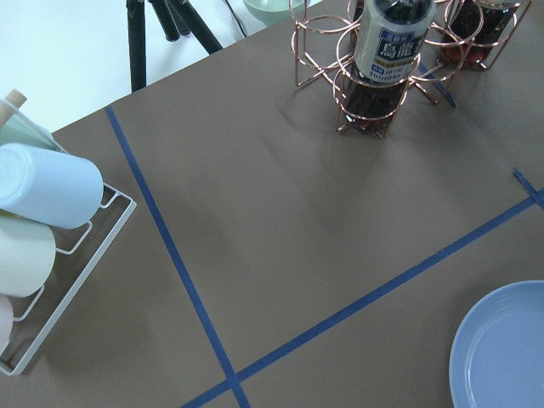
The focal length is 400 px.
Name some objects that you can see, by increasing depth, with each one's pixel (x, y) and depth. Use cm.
- dark glass bottle: [392, 34], 34.9 cm
- cream cup: [27, 247], 35.8 cm
- blue plate: [496, 359], 40.0 cm
- dark glass bottle: [496, 14], 45.3 cm
- white wire cup rack: [79, 250], 46.9 cm
- copper wire bottle rack: [444, 53], 52.6 cm

